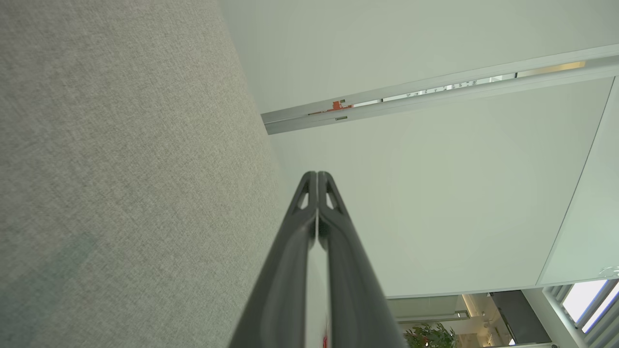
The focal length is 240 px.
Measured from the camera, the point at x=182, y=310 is 18.1 cm away.
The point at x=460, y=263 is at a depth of 96.6 cm.
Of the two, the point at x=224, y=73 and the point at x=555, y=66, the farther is the point at x=555, y=66.
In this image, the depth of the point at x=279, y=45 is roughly 63.0 cm.
